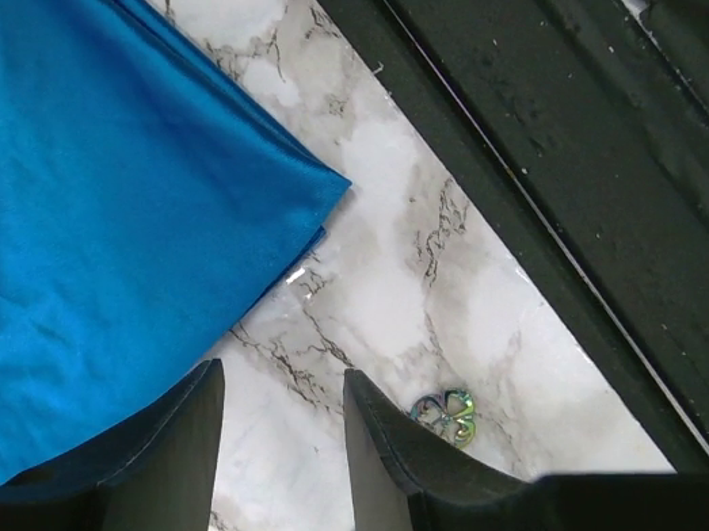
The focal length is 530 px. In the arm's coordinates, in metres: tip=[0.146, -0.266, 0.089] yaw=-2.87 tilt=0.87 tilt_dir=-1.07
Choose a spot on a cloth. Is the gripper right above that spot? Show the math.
Cloth: pixel (86, 203)
Going straight down, the gripper lands at: (333, 353)
Offset right in the picture ≈ -0.113 m
Offset up in the picture ≈ 0.067 m
Picture right, in the arm's axes = (cos(yaw), sin(yaw)) = (cos(-2.87), sin(-2.87)) = (-0.963, -0.268)
Picture up, in the arm's axes = (-sin(yaw), cos(yaw)) = (0.268, -0.963)
Move = offset right × picture right + offset up × picture up = -0.113 × (-0.963, -0.268) + 0.067 × (0.268, -0.963) = (0.127, -0.034) m
Goal = tip + move = (0.146, -0.266) + (0.127, -0.034) = (0.273, -0.300) m
Distance to move = √(0.127² + (-0.034)²) = 0.131 m
Lined up (within 0.02 m)? 0.131 ≥ 0.02, so no
